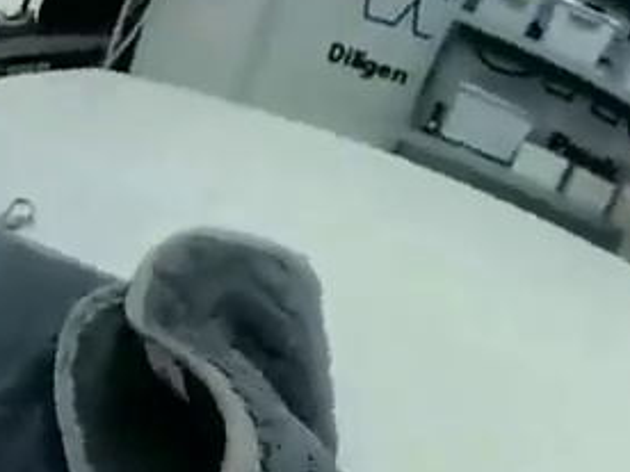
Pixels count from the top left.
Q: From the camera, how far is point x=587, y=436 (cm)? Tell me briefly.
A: Roughly 24.6 centimetres from the viewpoint.
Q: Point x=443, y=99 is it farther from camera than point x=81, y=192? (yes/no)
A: Yes
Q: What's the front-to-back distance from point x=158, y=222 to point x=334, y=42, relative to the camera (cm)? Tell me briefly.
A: About 220.8 centimetres further away.
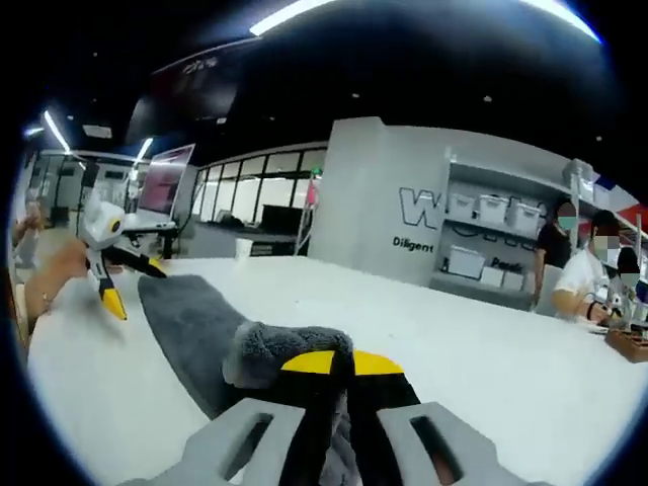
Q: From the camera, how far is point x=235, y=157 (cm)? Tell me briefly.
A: Roughly 457.6 centimetres from the viewpoint.
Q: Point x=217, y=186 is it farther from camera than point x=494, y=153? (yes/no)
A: Yes
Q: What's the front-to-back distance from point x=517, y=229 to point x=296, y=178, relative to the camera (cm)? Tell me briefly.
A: About 253.8 centimetres further away.
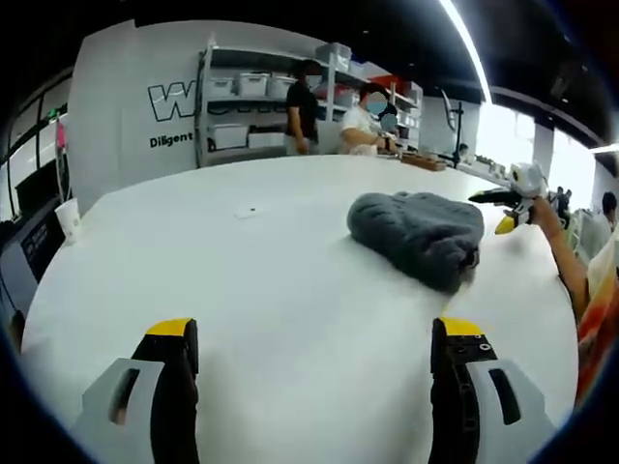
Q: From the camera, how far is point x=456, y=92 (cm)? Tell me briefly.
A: Roughly 344.3 centimetres from the viewpoint.
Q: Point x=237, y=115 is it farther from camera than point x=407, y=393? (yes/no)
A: Yes
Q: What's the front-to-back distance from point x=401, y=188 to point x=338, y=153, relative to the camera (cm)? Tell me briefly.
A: About 112.4 centimetres further away.
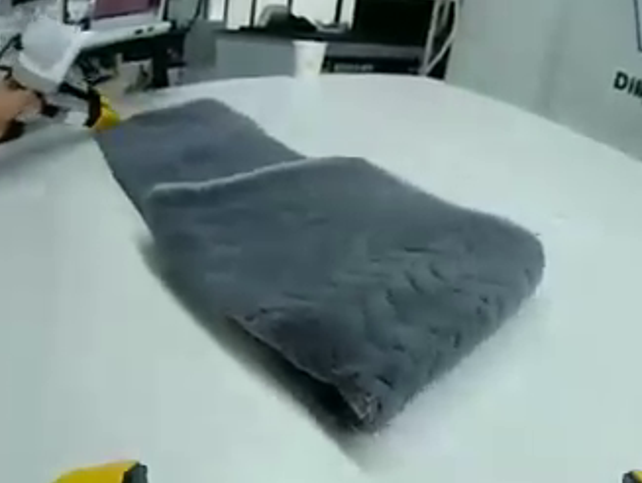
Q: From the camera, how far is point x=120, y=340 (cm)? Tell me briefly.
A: Roughly 19.6 centimetres from the viewpoint.
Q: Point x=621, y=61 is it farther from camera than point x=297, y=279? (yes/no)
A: Yes
